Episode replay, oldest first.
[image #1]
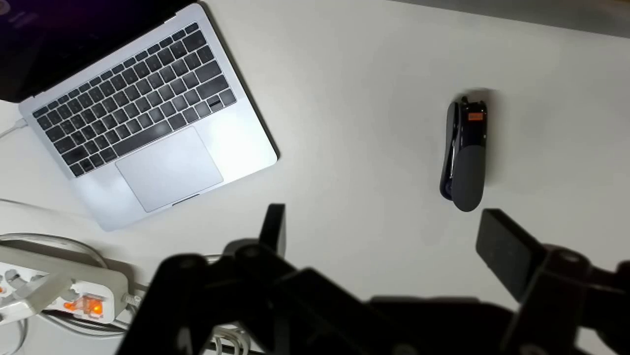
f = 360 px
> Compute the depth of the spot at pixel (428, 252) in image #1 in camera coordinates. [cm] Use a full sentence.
Judging by eye, the spot at pixel (428, 252) in image #1 is 52.6 centimeters from the camera.
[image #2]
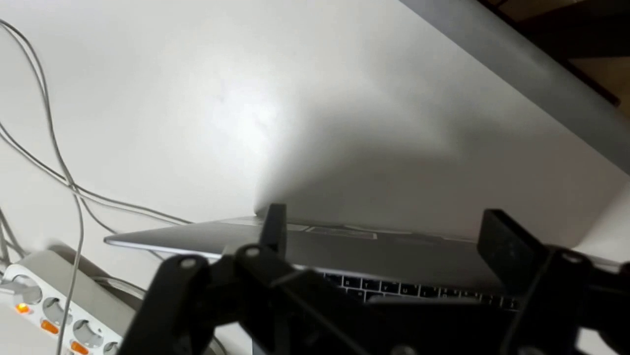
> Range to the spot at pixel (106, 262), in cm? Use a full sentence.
From the lens, the spot at pixel (106, 262) is about 44.3 centimeters away.
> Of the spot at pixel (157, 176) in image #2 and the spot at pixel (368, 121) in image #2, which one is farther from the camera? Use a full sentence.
From the camera's viewpoint, the farther of the spot at pixel (368, 121) in image #2 and the spot at pixel (157, 176) in image #2 is the spot at pixel (157, 176) in image #2.
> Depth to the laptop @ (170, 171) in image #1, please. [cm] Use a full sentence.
The laptop @ (170, 171) in image #1 is at a depth of 51.1 centimeters.
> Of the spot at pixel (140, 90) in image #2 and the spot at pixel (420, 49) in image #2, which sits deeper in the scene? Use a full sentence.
Comparing the spot at pixel (140, 90) in image #2 with the spot at pixel (420, 49) in image #2, the object at greater depth is the spot at pixel (140, 90) in image #2.
